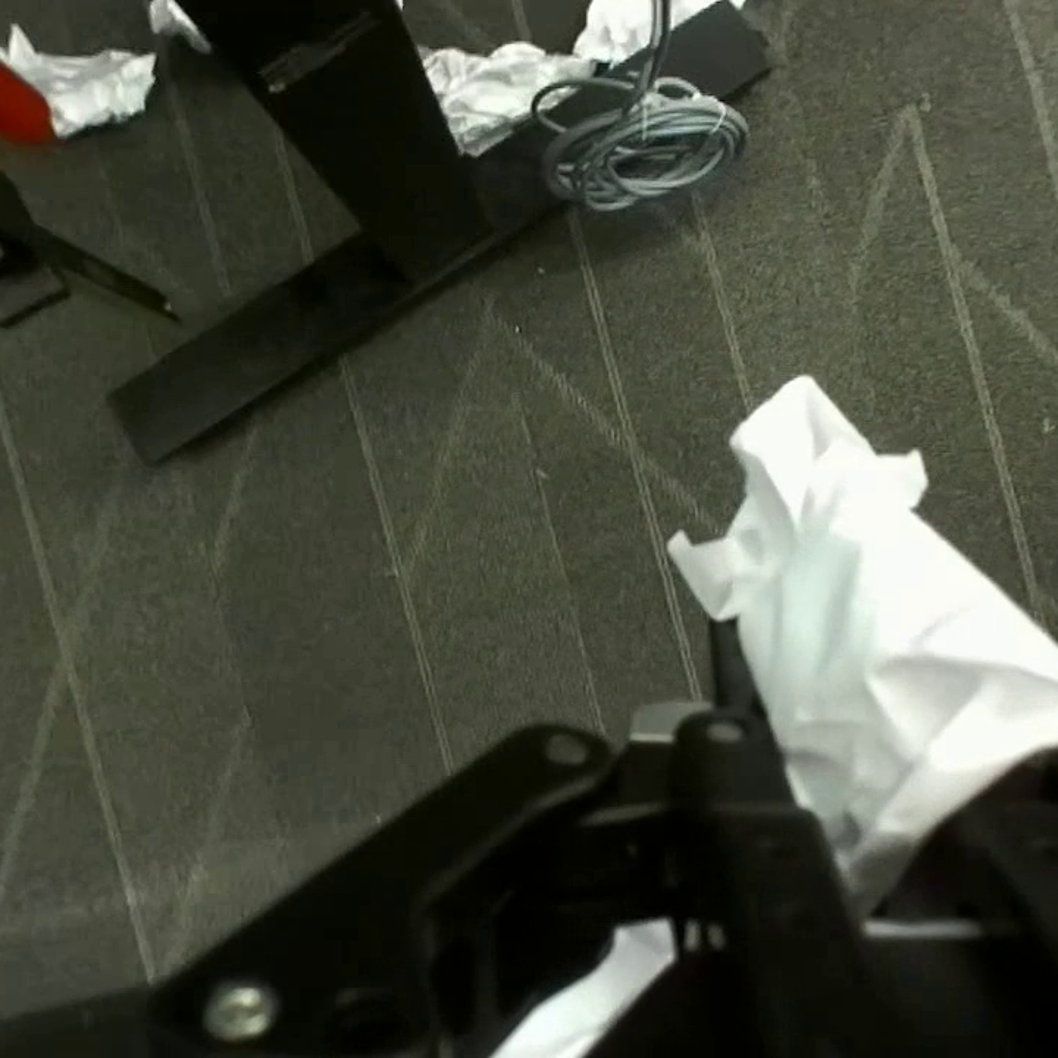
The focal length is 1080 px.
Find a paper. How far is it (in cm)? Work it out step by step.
Position in the image: (96, 85)
Opposite edges: (59, 135), (75, 56)
Size in the image = sqrt((75 - 59)**2 + (135 - 56)**2) = 81 px
Real size ~ 7.2 cm
Distance from the camera = focal length * real size / size in the image = 1080 * 7.2 / 81 = 96.0 cm
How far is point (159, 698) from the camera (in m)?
0.978
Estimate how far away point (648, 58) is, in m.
0.842
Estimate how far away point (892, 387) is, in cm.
94.2
